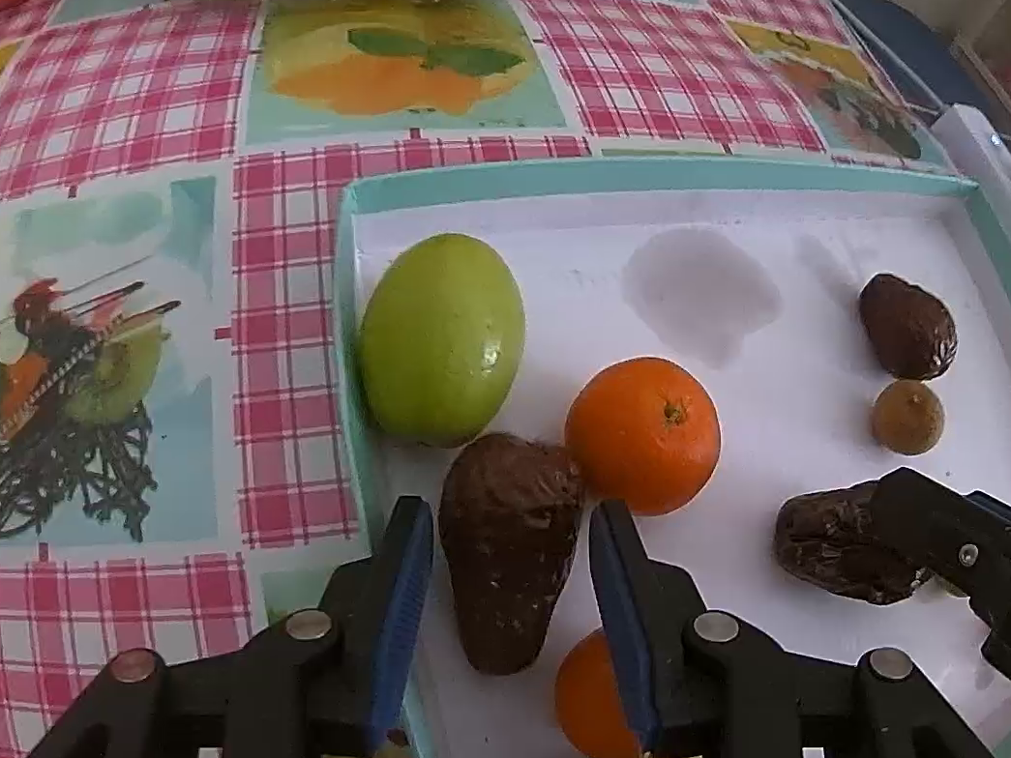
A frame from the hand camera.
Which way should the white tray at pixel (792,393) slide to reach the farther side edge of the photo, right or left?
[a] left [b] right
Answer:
a
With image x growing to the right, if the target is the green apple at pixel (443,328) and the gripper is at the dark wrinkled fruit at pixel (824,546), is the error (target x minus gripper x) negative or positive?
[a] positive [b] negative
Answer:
b
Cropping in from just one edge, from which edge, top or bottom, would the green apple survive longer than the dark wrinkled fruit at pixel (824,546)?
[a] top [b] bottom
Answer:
b
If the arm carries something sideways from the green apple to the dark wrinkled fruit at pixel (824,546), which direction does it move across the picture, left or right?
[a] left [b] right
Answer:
b
